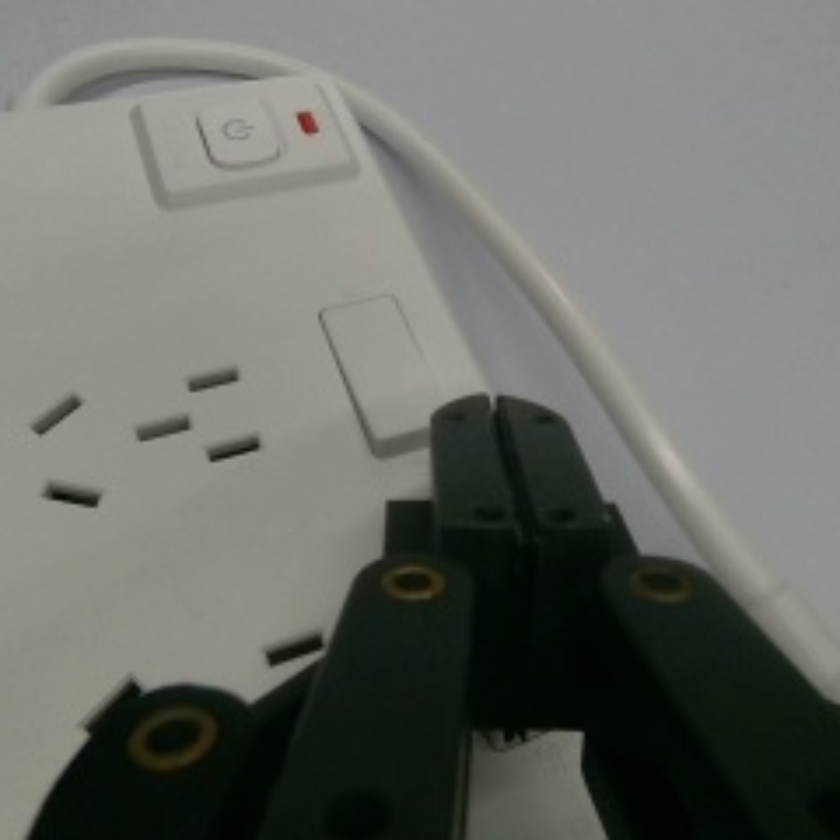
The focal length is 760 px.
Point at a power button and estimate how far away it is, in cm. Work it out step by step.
Position in the image: (236, 124)
Endpoints: (209, 145), (272, 124)
Size in pixels = sqrt((272 - 209)**2 + (145 - 124)**2) = 66 px
Physical size ~ 1.3 cm
Depth = focal length * physical size / size in pixels = 760 * 1.3 / 66 = 15.0 cm
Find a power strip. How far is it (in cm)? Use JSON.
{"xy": [187, 358], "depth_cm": 12.1}
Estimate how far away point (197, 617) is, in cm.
10.0
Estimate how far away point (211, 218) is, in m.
0.136
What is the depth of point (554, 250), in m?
0.178
